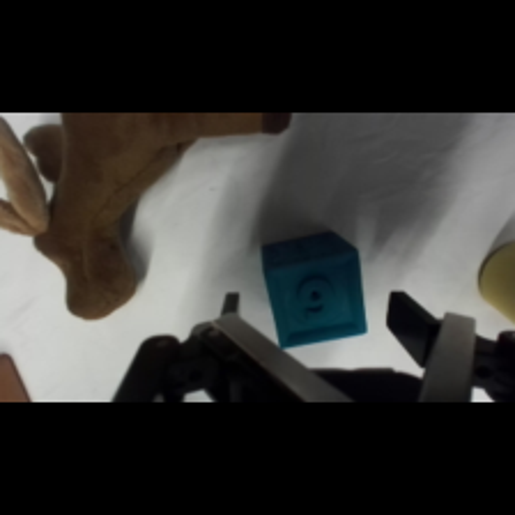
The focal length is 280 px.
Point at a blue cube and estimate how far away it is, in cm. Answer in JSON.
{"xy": [316, 286], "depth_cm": 16.8}
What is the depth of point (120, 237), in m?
0.187
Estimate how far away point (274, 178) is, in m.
0.196
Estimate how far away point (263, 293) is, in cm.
22.0
